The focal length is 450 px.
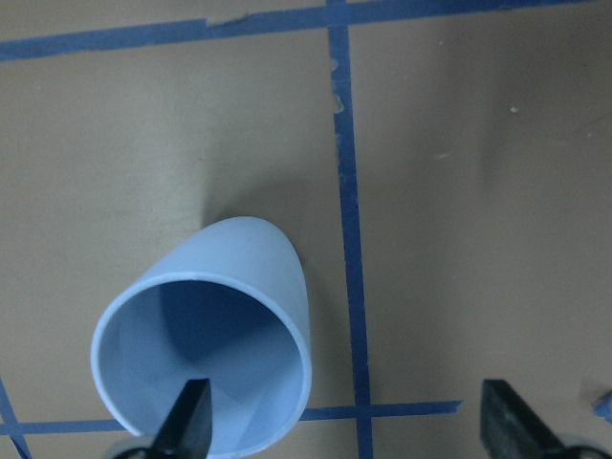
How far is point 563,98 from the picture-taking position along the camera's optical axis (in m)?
0.22

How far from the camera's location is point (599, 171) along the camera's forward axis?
0.24 meters

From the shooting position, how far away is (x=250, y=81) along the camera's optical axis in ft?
0.74

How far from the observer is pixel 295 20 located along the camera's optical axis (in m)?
0.21

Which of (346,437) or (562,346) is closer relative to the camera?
(562,346)

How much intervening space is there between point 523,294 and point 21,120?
29.8 cm

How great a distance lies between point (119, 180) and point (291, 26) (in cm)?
12.4

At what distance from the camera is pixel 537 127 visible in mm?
230

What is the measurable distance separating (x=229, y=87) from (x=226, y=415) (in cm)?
15.9

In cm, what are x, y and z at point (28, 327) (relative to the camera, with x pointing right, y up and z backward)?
(-18.4, -6.3, -28.7)

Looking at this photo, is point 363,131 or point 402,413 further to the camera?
point 402,413

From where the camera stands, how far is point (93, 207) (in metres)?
0.25

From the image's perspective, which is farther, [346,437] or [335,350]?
[346,437]

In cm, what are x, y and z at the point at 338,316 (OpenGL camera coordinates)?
(1.5, -5.4, -27.7)

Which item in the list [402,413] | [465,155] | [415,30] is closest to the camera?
[415,30]

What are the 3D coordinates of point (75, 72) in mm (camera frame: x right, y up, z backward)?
(-121, 80, -227)

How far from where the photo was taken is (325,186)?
246 millimetres

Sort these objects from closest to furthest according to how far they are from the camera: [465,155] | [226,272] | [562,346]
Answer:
[226,272], [465,155], [562,346]

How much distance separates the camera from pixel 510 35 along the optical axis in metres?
0.21

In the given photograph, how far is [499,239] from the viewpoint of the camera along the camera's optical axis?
25.4 cm

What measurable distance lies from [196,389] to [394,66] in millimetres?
174

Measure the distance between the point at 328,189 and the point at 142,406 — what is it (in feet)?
0.45

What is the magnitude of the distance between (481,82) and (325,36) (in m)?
0.08
